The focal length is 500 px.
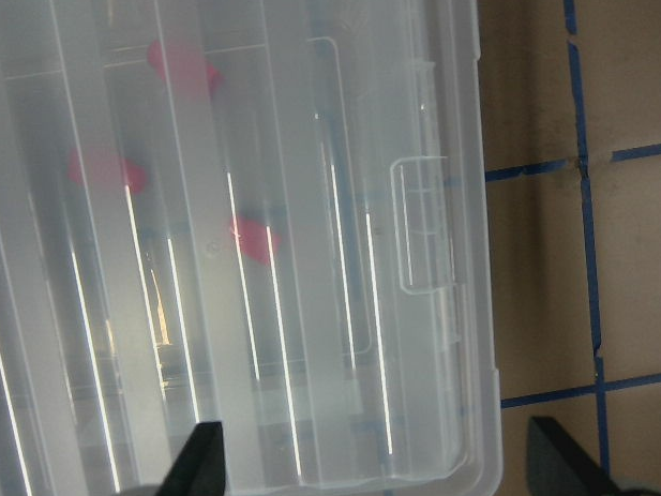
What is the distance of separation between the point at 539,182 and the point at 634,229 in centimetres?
11.1

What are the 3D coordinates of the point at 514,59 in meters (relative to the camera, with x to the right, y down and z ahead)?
(0.175, -0.180, 0.467)

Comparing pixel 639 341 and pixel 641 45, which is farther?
pixel 639 341

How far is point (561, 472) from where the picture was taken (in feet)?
0.400

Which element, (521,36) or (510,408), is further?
(510,408)

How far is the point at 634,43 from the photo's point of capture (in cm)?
46.5

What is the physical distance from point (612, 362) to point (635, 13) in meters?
0.348

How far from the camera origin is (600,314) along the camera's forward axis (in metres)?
0.507

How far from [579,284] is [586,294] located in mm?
13

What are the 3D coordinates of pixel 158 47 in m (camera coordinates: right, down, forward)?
(-0.122, -0.141, 0.351)

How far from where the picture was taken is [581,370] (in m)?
0.517

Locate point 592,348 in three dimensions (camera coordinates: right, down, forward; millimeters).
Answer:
(275, 106, 513)

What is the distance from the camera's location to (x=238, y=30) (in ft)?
1.158

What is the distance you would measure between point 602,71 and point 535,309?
0.241 meters

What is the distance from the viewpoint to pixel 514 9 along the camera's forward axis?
460mm

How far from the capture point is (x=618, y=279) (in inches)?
19.74

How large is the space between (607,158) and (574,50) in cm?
10.8

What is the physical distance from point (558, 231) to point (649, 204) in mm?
95

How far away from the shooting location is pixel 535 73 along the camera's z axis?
0.469 metres

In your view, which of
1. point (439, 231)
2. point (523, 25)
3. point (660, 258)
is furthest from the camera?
point (660, 258)

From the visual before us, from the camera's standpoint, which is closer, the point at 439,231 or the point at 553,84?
the point at 439,231

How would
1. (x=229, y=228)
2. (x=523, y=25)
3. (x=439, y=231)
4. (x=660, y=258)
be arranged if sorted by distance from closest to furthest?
1. (x=439, y=231)
2. (x=229, y=228)
3. (x=523, y=25)
4. (x=660, y=258)

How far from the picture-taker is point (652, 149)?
0.481 m
